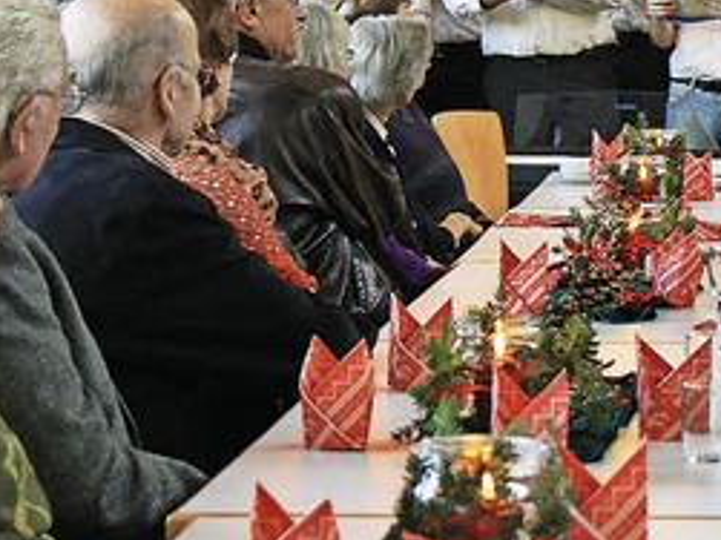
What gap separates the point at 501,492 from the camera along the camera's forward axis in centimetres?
230

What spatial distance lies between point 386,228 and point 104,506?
9.13 ft

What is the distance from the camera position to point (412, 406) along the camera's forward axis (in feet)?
12.3

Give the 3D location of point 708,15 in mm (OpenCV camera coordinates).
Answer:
(1244, -910, 9488)

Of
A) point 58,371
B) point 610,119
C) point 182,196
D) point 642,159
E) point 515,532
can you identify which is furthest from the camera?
point 610,119

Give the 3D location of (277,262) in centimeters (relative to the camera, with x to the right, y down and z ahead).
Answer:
(-16, -1, 497)

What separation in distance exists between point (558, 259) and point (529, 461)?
2875mm

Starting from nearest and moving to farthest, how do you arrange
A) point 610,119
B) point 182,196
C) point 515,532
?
point 515,532
point 182,196
point 610,119

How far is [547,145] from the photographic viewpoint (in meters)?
8.65

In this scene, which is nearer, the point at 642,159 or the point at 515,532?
the point at 515,532

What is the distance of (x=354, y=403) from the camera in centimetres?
345

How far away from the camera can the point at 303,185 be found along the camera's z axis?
230 inches

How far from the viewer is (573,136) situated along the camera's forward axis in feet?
28.0

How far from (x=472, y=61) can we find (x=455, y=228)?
2801mm

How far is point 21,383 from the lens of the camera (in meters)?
3.42

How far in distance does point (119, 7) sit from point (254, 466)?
127cm

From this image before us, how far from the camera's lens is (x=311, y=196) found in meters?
5.86

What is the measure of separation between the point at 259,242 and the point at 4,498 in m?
1.83

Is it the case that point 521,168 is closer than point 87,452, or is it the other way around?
point 87,452

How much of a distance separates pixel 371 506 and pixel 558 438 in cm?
23

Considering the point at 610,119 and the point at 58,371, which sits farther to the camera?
the point at 610,119

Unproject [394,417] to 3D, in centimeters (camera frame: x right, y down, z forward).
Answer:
(5, 20, 368)

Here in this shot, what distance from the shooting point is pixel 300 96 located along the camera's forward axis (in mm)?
5868
